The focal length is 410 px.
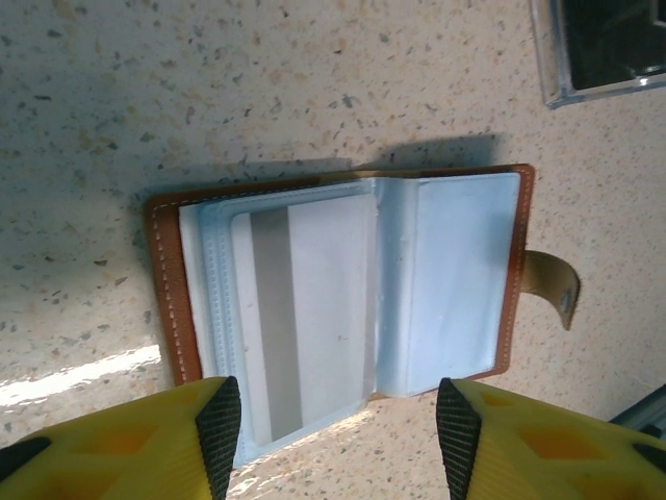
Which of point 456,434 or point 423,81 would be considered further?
point 423,81

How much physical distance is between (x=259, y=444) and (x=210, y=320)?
5.3 cm

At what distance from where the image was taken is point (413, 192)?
0.487 ft

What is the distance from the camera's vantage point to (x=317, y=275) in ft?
0.459

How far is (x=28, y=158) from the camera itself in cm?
9.9

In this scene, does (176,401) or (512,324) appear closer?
(176,401)

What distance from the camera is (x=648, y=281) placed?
0.335 m

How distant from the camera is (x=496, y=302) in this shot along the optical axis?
7.26 inches

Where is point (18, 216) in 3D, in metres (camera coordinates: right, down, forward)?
(-0.079, -0.008, 0.101)

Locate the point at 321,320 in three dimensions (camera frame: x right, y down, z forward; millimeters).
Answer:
(-4, 25, 146)

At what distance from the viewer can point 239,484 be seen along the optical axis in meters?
0.162

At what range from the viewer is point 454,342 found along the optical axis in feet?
0.593

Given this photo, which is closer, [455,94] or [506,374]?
[455,94]

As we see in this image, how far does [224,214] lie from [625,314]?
1.145 feet

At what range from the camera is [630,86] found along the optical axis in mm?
177

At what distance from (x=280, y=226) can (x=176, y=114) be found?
1.73 inches

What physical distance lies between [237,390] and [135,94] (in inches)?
3.21

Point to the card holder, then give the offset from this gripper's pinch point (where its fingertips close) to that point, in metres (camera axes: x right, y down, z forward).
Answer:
(447, 281), offset (0.047, -0.021, 0.075)
